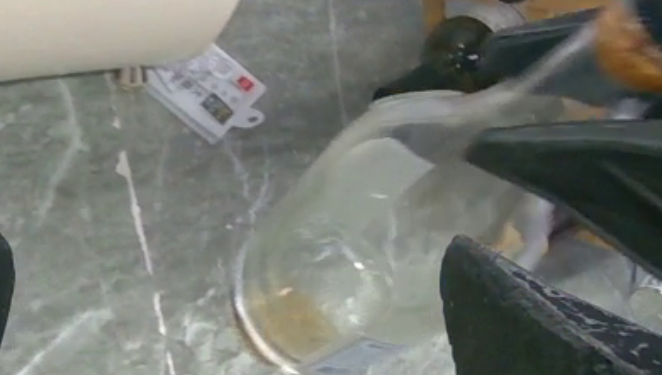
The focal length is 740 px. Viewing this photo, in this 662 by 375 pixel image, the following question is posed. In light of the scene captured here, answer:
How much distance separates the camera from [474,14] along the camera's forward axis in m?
0.635

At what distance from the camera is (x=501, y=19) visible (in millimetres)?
628

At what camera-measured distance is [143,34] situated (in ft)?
1.471

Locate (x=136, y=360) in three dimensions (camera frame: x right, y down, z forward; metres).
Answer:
(-0.130, 0.115, 0.480)

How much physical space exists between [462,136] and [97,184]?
0.349 meters

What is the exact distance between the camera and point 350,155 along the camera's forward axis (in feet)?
0.871

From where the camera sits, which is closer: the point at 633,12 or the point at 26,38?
the point at 633,12

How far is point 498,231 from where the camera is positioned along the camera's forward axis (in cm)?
25.9

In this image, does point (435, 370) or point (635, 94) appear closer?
point (635, 94)

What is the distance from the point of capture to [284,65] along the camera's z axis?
0.657 metres

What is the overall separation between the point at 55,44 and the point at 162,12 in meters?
0.067

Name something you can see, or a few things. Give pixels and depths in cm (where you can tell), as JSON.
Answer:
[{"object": "clear bottle", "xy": [350, 248]}, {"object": "card", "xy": [209, 92], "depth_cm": 60.0}]

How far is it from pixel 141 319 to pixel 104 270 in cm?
4.3

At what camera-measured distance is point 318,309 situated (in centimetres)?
29.7

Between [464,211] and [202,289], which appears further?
[202,289]

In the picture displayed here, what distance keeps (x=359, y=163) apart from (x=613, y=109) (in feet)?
0.275

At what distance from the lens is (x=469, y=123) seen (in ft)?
0.800

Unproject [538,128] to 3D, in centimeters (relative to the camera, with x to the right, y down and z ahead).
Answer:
(5.8, -1.7, 21.4)
